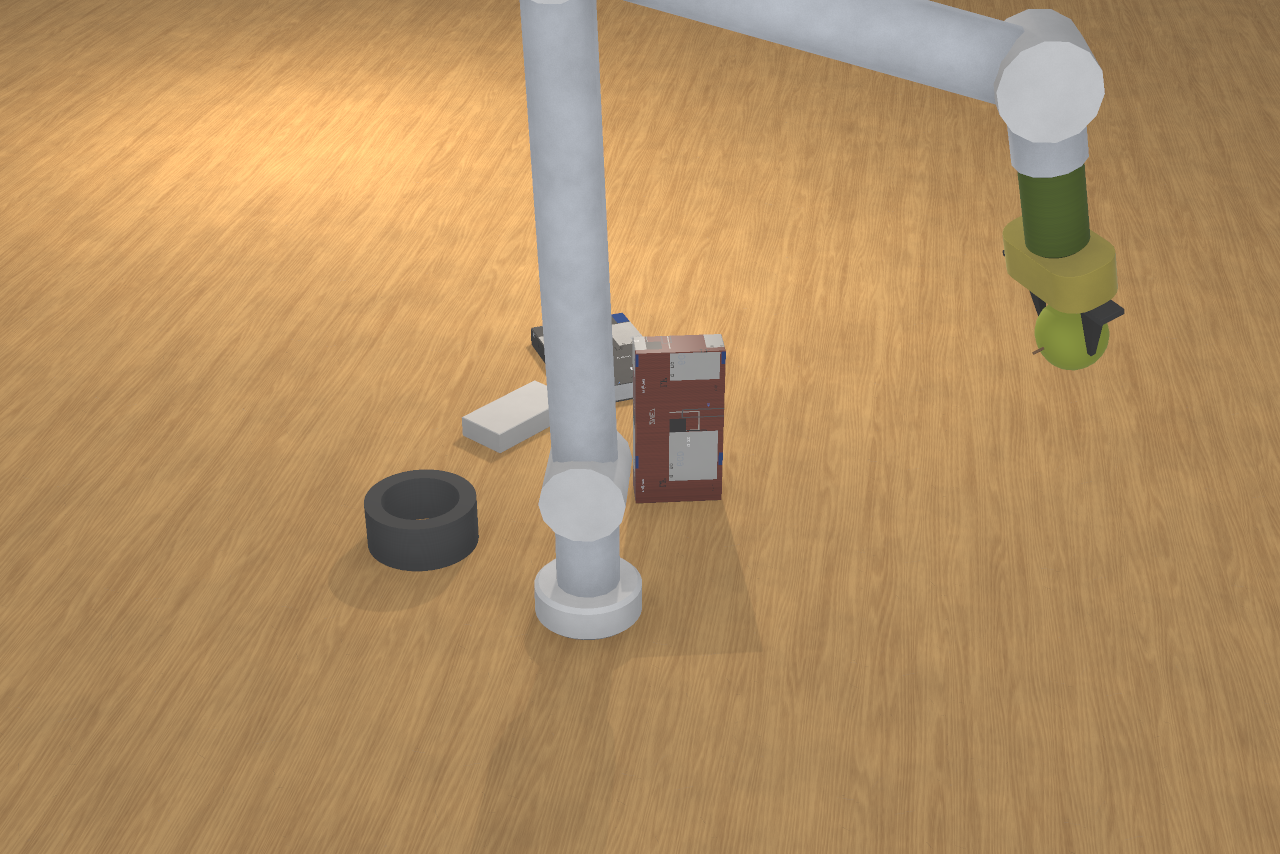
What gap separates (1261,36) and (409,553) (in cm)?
222.9

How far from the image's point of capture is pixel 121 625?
1502 mm

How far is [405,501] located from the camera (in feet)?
5.380

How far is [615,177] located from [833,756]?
130.4 centimetres

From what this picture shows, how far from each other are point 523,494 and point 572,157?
1.673ft

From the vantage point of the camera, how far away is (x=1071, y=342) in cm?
132.6

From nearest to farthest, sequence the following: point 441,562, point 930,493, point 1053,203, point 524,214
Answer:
point 1053,203 → point 441,562 → point 930,493 → point 524,214

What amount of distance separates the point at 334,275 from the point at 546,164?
3.084 feet

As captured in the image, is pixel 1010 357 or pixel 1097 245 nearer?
pixel 1097 245

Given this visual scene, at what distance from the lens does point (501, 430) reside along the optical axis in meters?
1.763

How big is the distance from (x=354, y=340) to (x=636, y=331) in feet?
1.126

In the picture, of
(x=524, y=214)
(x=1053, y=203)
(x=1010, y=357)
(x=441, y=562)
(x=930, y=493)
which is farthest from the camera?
(x=524, y=214)

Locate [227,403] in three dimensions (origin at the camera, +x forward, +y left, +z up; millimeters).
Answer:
(1863, 466, 27)

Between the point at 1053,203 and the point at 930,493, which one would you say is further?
the point at 930,493

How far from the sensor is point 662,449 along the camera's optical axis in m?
1.651

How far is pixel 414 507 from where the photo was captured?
164.8 centimetres

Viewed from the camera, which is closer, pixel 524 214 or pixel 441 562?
pixel 441 562

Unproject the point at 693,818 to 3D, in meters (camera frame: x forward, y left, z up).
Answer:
(1.286, -0.042, -0.305)

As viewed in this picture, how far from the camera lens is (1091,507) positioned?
1.676 m

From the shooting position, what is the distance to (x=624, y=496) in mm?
1418

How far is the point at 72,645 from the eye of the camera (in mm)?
1477

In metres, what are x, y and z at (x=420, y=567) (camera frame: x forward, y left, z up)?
(1.575, 0.210, -0.134)

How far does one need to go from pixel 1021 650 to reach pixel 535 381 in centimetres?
65.0
